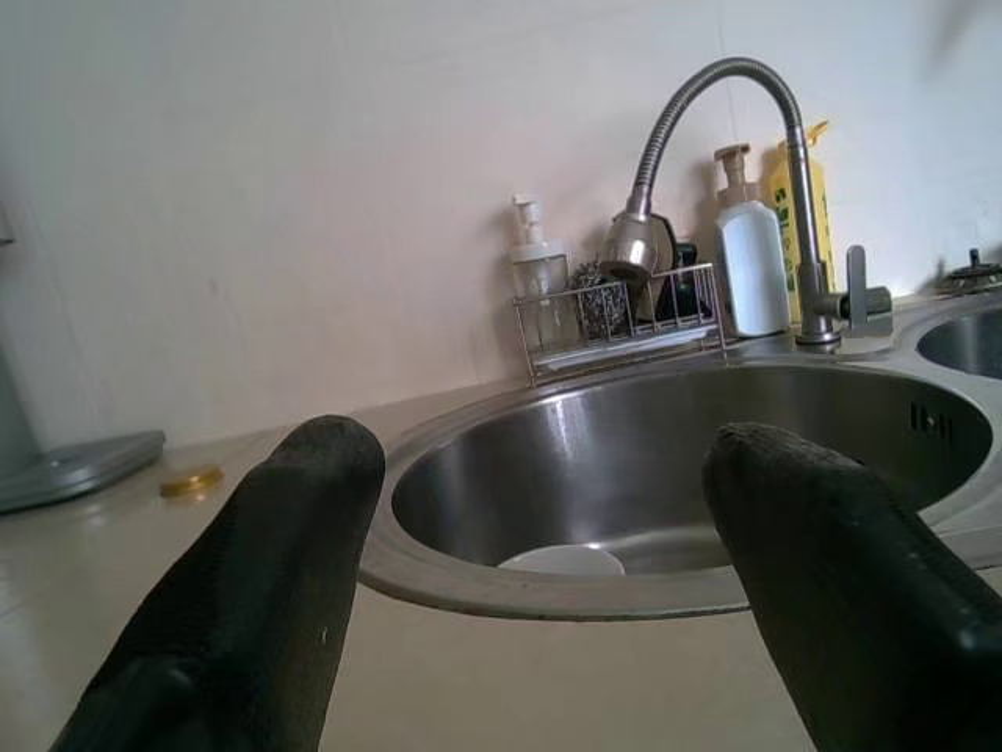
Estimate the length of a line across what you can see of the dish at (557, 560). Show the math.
True span ≈ 9.7 cm
Edge pixels: (504, 560), (620, 560)
Apparent span = 620 − 504 = 116 px
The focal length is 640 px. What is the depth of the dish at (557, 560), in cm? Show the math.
Distance = focal length × true span ÷ apparent span = 640 × 9.7 ÷ 116 = 53.5 cm
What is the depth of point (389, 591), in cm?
28.4
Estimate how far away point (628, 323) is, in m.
0.630
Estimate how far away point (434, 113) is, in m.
0.650
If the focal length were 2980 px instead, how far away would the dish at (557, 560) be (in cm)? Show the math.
Distance = focal length × true span ÷ apparent span = 2980 × 9.7 ÷ 116 = 249.2 cm
